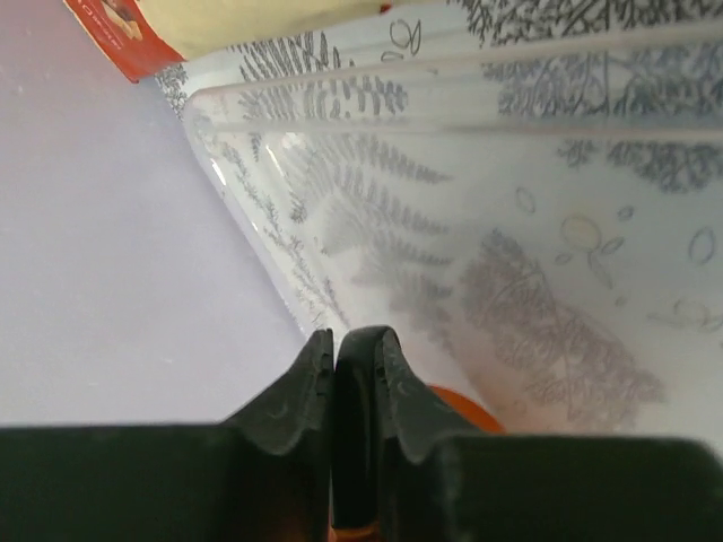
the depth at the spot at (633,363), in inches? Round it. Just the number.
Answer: 5
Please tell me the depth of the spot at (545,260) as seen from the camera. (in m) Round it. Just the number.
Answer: 0.12
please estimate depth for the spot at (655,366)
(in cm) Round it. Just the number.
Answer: 11
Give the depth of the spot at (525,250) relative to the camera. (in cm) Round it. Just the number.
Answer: 12
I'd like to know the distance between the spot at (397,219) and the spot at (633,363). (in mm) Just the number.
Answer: 75
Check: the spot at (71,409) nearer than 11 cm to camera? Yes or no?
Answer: no
